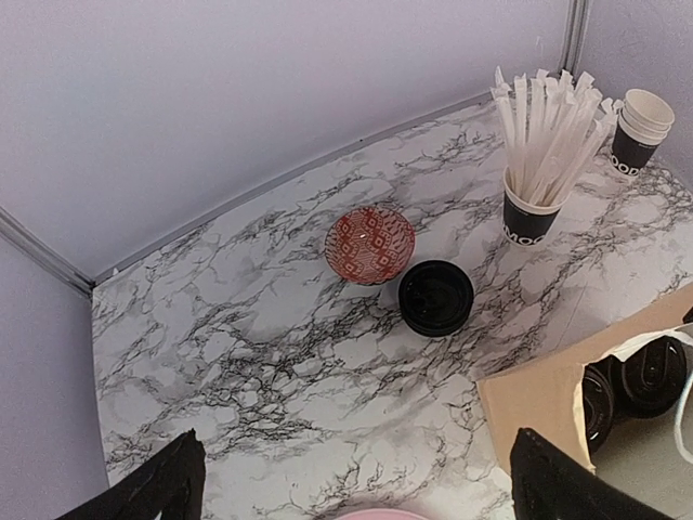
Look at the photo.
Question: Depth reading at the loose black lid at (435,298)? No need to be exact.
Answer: Roughly 44 cm

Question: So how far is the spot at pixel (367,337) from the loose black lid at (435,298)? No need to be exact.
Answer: Roughly 10 cm

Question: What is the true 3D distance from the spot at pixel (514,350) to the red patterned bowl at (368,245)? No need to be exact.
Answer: Roughly 25 cm

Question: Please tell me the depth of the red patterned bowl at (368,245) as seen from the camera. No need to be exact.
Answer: Roughly 52 cm

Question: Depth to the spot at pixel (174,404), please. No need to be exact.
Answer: Roughly 47 cm

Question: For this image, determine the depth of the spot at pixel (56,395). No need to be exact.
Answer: Roughly 45 cm

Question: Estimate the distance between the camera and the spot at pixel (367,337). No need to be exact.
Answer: Roughly 46 cm

